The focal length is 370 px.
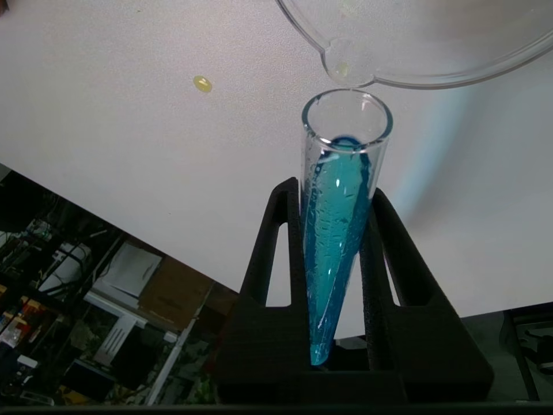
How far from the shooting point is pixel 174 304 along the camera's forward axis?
2294mm

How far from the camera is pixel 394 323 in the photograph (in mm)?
76

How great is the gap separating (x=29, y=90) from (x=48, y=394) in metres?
2.50

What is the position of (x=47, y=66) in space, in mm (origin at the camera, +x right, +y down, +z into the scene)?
(-151, -93, 252)

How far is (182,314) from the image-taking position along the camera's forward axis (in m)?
2.31

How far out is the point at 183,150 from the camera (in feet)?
0.88

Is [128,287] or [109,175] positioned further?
[128,287]

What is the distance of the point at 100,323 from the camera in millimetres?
2506

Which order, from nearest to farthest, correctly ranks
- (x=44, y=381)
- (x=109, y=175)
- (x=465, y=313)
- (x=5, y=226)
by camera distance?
(x=465, y=313) → (x=109, y=175) → (x=5, y=226) → (x=44, y=381)

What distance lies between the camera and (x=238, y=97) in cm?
20.4

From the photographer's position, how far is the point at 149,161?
0.978 ft

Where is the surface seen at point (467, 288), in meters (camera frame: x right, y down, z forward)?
(0.138, 0.058, 0.260)

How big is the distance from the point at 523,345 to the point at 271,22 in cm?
31.3

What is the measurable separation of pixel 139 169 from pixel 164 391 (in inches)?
105.23

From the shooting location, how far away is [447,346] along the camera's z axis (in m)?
0.07

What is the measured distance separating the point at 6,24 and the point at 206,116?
136mm

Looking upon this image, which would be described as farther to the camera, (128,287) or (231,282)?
(128,287)
